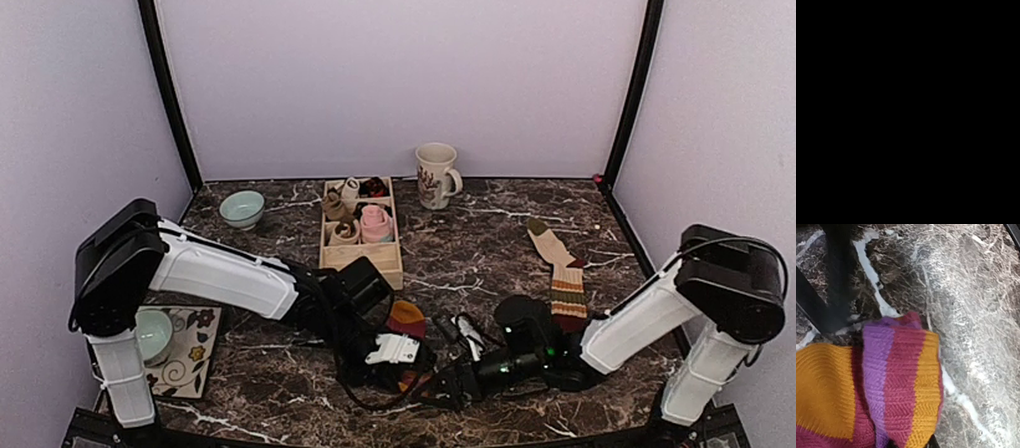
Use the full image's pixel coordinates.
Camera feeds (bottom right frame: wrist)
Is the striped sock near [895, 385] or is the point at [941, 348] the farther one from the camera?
point at [941, 348]

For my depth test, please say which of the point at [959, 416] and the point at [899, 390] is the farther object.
point at [959, 416]

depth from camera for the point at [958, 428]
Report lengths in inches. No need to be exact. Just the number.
4

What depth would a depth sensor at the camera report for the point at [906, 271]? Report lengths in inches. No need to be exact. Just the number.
5

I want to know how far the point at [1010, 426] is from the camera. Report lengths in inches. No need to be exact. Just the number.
4

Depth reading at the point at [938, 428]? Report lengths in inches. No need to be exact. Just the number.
4

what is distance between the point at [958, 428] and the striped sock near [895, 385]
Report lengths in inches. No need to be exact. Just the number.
2

